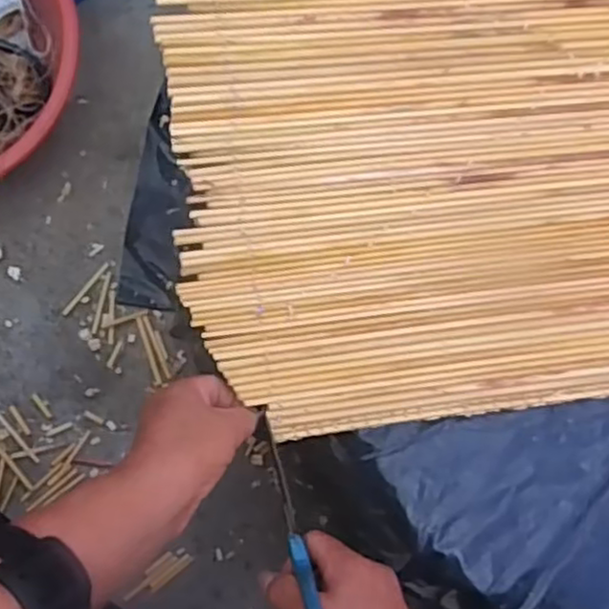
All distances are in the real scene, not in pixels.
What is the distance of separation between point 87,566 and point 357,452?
0.229 m

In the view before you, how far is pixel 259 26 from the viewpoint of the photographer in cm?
50.0

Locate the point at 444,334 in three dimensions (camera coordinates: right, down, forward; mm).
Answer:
(91, 24, 496)

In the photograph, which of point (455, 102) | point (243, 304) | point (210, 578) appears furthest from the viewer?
point (210, 578)

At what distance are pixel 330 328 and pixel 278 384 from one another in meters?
0.051

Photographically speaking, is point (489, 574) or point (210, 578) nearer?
point (489, 574)

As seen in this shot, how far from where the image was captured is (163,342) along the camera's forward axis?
668mm

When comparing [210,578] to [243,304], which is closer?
[243,304]

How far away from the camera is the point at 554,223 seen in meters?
0.525

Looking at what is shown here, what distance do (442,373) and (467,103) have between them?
7.22 inches

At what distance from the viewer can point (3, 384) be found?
2.067 ft

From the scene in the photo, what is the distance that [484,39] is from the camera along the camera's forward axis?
1.752ft

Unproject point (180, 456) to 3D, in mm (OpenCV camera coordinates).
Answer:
(-69, 85, 382)

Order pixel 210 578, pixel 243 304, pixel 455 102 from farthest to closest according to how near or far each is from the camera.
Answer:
pixel 210 578, pixel 455 102, pixel 243 304

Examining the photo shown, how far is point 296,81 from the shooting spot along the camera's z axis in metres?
0.499

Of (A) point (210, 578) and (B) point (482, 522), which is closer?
(B) point (482, 522)

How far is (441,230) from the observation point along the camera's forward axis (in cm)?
50.7

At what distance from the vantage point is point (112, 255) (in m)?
0.680

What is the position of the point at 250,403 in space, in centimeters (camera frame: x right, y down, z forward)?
(-3.7, 6.7, 46.4)

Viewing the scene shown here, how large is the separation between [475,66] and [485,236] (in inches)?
4.55

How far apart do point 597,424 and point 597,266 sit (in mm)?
109

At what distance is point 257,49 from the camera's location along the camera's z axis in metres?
0.496

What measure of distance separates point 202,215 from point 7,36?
0.334m
